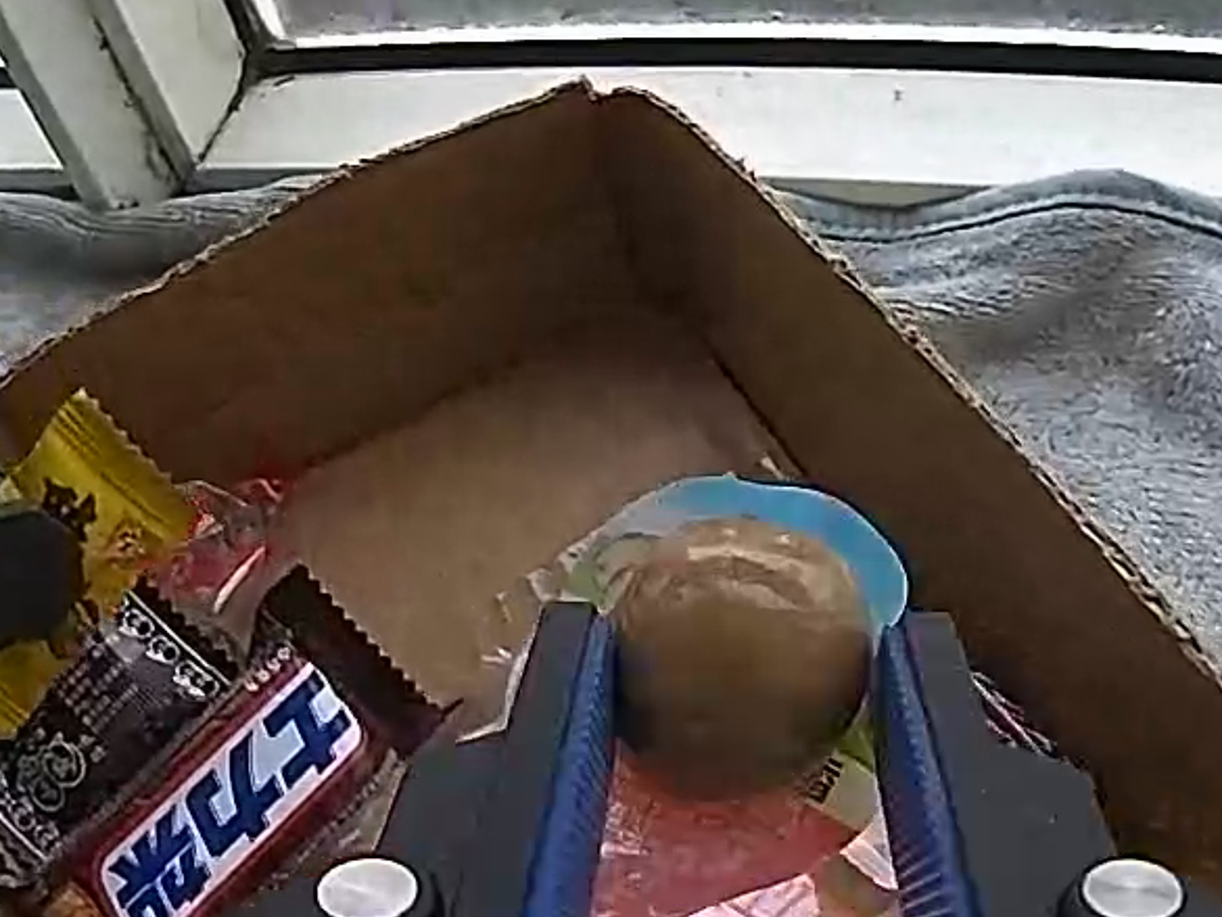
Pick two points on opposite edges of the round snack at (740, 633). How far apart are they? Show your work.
Physical span ≈ 2.6 cm
Edge pixels: (733, 519), (752, 792)
Apparent span = √((752 - 733)² + (792 - 519)²) = 274 px
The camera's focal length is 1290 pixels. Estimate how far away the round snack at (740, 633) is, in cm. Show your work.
Distance from the camera = focal length · physical span / apparent span = 1290 · 2.6 / 274 = 12.2 cm
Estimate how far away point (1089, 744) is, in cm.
19.6
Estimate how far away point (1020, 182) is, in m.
0.30
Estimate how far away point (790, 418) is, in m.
0.26
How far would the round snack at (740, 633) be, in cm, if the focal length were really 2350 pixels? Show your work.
Distance from the camera = focal length · physical span / apparent span = 2350 · 2.6 / 274 = 22.3 cm
